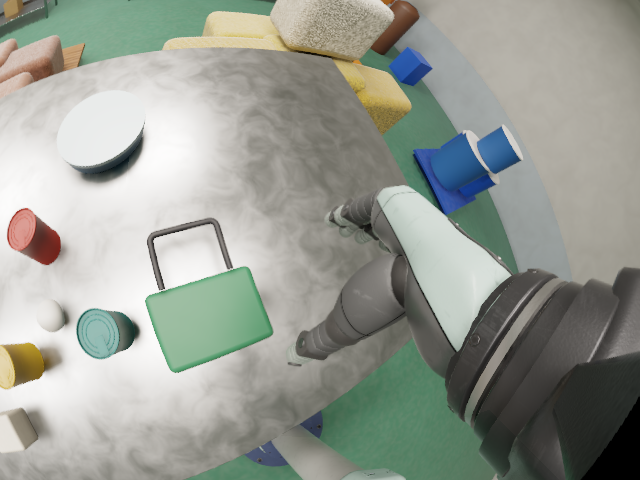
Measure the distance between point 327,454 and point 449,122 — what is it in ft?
14.150

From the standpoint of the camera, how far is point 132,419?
23.1cm

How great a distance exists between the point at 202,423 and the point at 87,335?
0.215 metres

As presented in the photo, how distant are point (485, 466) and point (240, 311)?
12.073 feet

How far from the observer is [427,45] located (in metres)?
3.129

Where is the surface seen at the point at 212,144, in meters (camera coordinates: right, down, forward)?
(-0.209, -0.186, 0.434)

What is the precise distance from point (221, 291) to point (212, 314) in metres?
0.034

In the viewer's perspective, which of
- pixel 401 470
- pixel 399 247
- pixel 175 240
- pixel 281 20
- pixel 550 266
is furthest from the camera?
pixel 550 266

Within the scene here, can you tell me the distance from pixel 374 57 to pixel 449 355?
3.949m

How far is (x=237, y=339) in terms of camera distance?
305 millimetres

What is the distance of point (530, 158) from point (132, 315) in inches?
165.76

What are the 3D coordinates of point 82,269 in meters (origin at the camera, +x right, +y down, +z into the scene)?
(-0.366, 0.045, 0.262)

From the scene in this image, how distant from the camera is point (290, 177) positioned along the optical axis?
498 mm

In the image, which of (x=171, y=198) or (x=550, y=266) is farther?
(x=550, y=266)

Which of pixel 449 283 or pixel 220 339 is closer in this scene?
pixel 449 283

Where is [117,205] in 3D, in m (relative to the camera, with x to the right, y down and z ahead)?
(-0.334, -0.057, 0.317)

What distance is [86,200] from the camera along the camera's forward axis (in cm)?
28.8

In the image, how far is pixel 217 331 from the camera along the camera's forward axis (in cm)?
29.5

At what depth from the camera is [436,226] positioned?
0.309ft

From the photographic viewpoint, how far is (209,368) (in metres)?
0.322

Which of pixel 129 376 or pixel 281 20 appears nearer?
pixel 129 376

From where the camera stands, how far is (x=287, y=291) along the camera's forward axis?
16.66 inches

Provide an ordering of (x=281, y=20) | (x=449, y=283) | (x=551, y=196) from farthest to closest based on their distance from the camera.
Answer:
(x=551, y=196) > (x=281, y=20) > (x=449, y=283)
